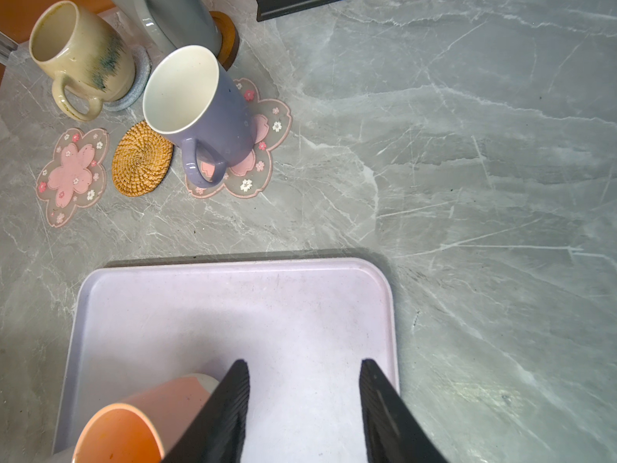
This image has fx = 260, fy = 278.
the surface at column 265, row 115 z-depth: 31.5 cm
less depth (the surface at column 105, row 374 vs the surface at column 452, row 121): the surface at column 452, row 121
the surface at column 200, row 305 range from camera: 28.9 cm
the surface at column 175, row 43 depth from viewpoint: 30.2 cm
